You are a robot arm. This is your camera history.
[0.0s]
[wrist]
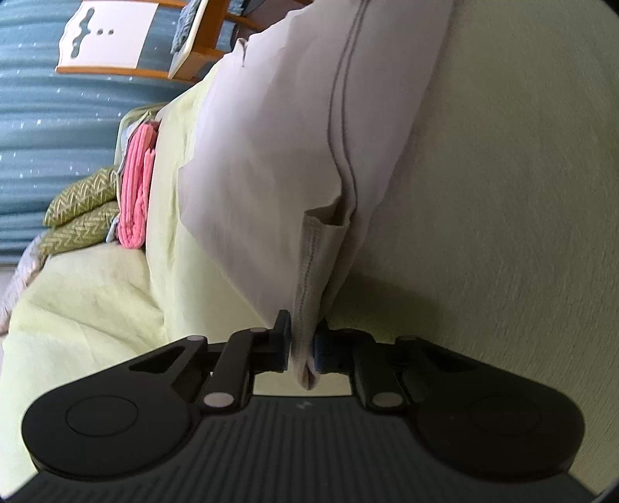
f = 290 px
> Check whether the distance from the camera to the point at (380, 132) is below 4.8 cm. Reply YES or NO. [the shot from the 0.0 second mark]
NO
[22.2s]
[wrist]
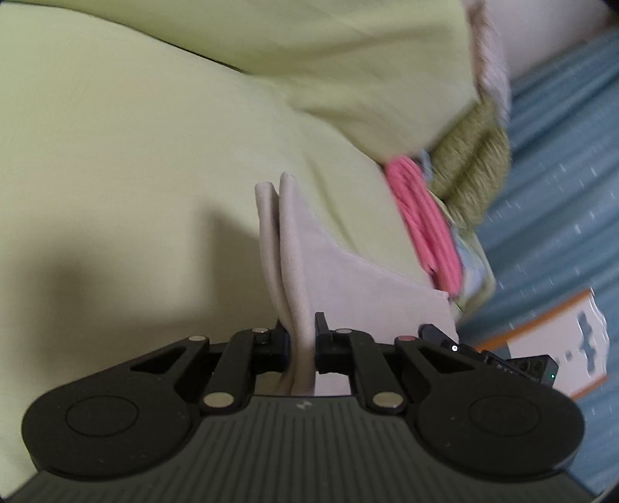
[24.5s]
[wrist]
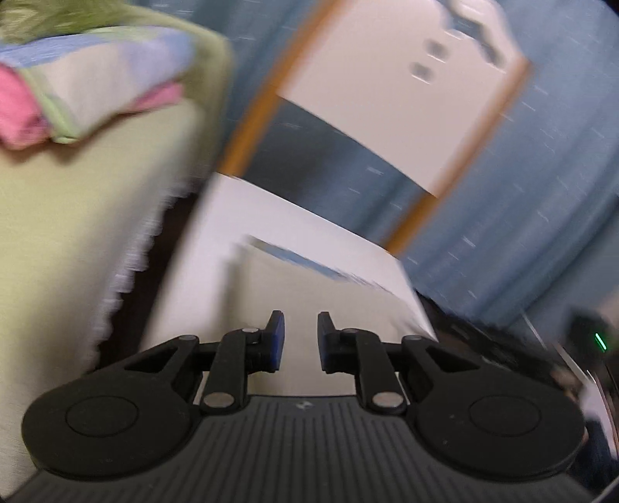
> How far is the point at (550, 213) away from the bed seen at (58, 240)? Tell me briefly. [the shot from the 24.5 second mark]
Roughly 168.8 cm in a straight line.
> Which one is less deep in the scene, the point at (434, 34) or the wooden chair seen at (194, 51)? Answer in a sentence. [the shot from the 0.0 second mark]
The point at (434, 34) sits closer.
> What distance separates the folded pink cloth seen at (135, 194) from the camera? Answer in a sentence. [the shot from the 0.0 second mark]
I'd estimate 84.0 cm.
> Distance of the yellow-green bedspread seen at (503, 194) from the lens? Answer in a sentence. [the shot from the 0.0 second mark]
The yellow-green bedspread seen at (503, 194) sits about 7.5 cm away.
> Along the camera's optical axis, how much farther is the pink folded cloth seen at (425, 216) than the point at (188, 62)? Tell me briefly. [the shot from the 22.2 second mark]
About 42.3 cm.
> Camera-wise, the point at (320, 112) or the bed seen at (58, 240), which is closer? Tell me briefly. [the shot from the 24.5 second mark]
Going with the bed seen at (58, 240).
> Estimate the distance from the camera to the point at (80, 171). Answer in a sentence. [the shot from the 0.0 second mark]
It's 116.9 cm away.
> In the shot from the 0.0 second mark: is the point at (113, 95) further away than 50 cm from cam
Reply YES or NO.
YES
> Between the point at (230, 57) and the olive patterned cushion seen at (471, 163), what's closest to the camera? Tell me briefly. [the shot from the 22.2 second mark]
Looks like the point at (230, 57).
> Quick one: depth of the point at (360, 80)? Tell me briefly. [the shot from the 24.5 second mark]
Maybe 37.9 cm.
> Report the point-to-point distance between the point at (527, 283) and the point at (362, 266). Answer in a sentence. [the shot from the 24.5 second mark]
The distance is about 145.0 cm.
